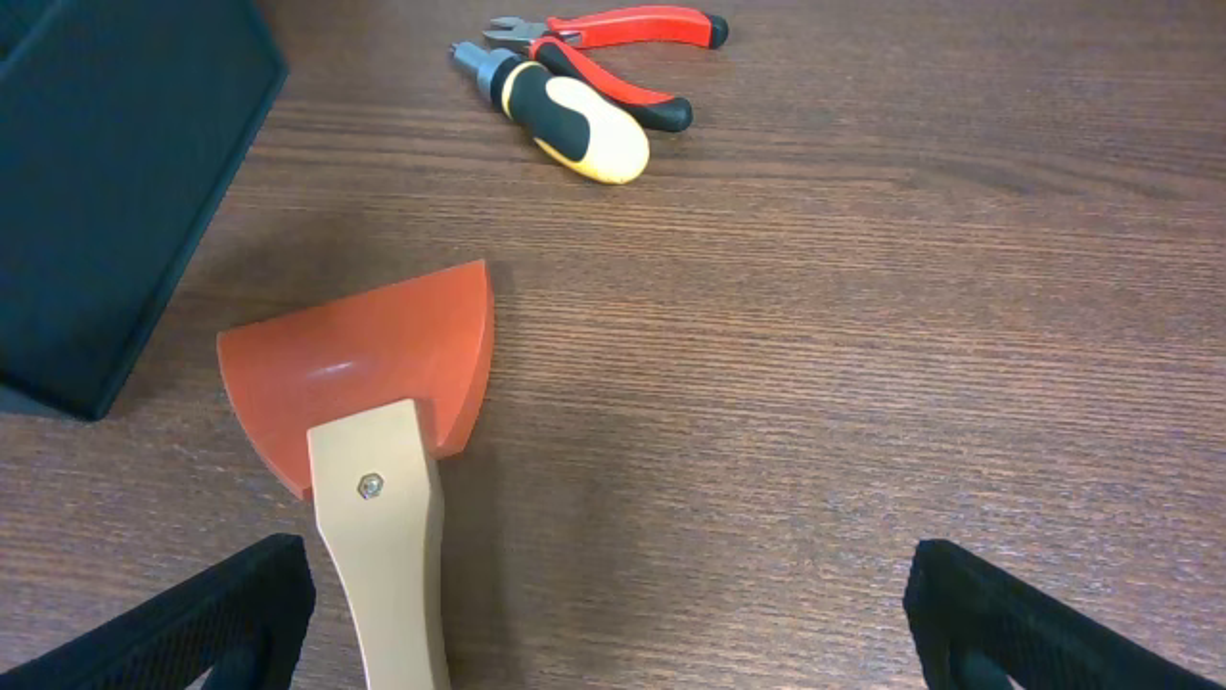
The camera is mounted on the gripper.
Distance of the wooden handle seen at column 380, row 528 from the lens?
17.4 cm.
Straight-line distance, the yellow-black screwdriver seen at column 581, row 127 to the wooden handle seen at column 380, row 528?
15.2 cm.
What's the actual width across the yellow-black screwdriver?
2.4 cm.
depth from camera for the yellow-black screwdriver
22.9 cm.
